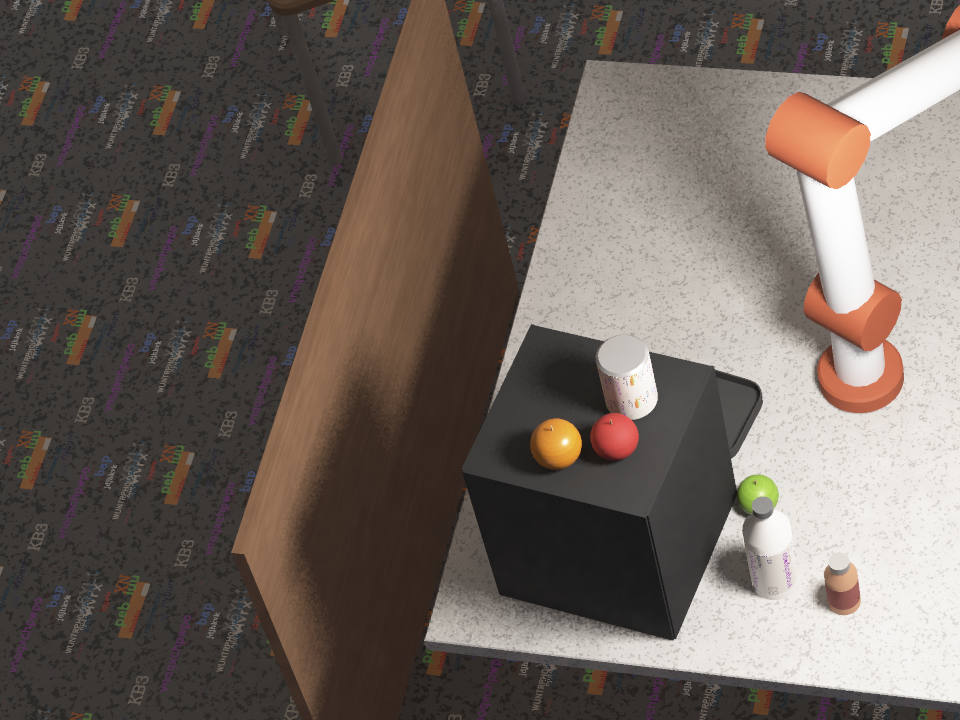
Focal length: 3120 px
the can @ (627,376) camera depth - 4.29 m
the bottle @ (842,585) camera depth - 4.45 m
the surface at (656,530) camera depth - 4.33 m
the surface at (735,438) camera depth - 4.72 m
the surface at (770,656) camera depth - 4.49 m
the surface at (687,588) camera depth - 4.53 m
extra camera distance the surface at (420,453) compared to the surface at (632,526) - 1.00 m
est. distance the surface at (632,526) to the surface at (770,656) - 0.34 m
